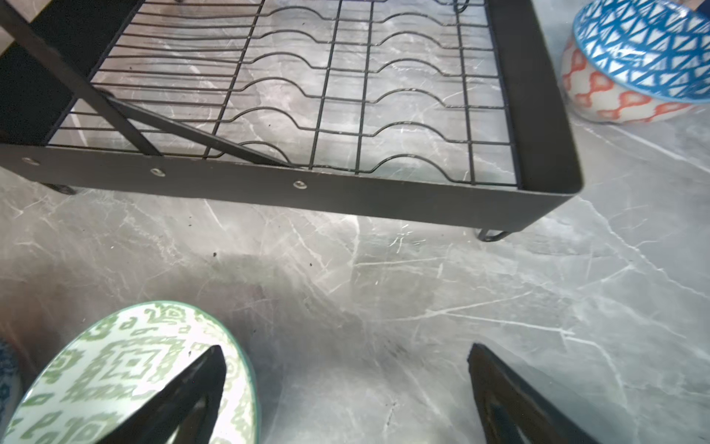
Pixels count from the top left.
camera depth of the pale-green patterned bowl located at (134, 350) (centimetres): 15.3
the pale-green patterned bowl horizontal side vs hand: left
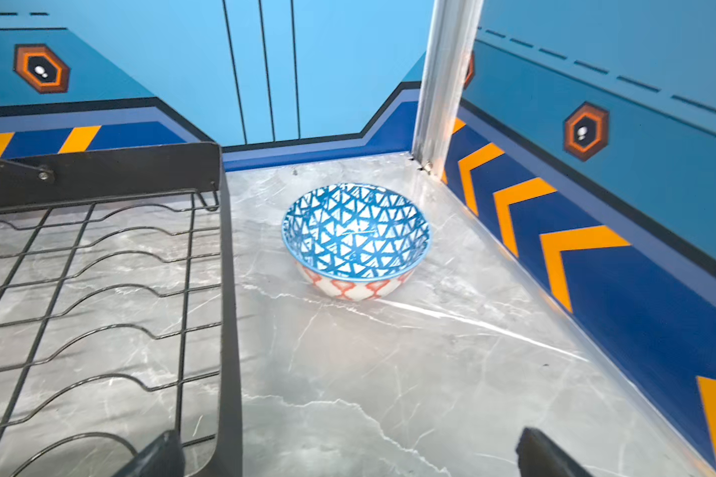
camera depth of the dish rack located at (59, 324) (centimetres): 23.5
the dish rack horizontal side vs hand: left
